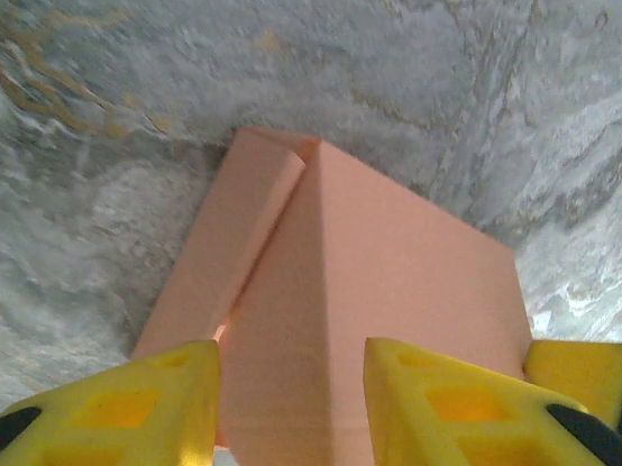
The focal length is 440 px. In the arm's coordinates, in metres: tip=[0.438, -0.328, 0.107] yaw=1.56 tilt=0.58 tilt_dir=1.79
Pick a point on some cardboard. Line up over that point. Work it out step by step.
Cardboard: at (312, 255)
Spot straight below the gripper: (165, 231)
Error right in the picture: about 0.023 m
Error up in the picture: about 0.009 m (as if seen from straight overhead; perspective puts the point's pixel below the landing spot)
Picture right, in the arm's axes = (cos(yaw), sin(yaw)) = (cos(1.56), sin(1.56)) = (0.011, 1.000)
Picture up, in the arm's axes = (-sin(yaw), cos(yaw)) = (-1.000, 0.011)
Move = error right * picture right + error up * picture up = 0.023 * (0.011, 1.000) + 0.009 * (-1.000, 0.011) = (-0.009, 0.023) m
Goal = tip + move = (0.438, -0.328) + (-0.009, 0.023) = (0.429, -0.305) m
Length of the move = sqrt((-0.009)^2 + 0.023^2) = 0.025 m
Lined up already (within 0.02 m)? 0.025 >= 0.02, so no
